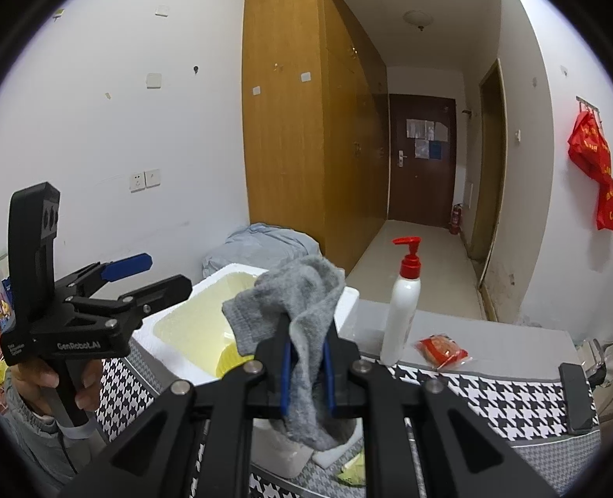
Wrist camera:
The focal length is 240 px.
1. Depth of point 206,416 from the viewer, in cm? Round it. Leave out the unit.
6
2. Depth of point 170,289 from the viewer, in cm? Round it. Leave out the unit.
14
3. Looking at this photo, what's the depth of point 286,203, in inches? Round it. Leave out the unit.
60
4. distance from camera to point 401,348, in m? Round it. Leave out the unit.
0.31
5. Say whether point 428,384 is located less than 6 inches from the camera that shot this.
yes
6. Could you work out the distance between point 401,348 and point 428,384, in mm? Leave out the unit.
286
